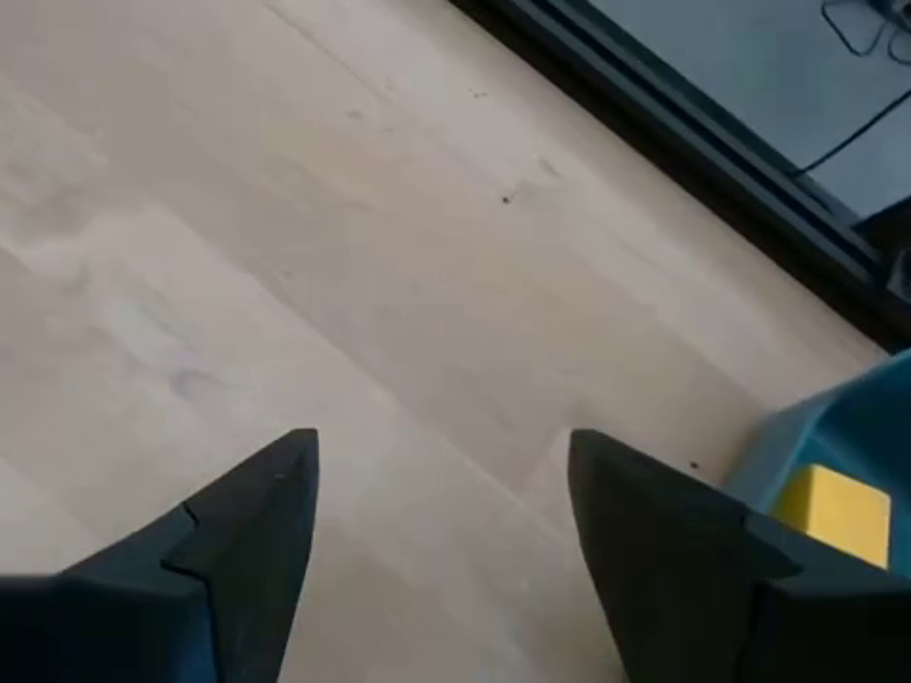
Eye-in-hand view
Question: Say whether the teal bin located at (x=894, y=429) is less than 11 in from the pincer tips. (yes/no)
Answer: yes

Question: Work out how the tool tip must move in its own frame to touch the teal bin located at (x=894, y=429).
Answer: 6.8 in right, 2.0 in down and 3.9 in forward

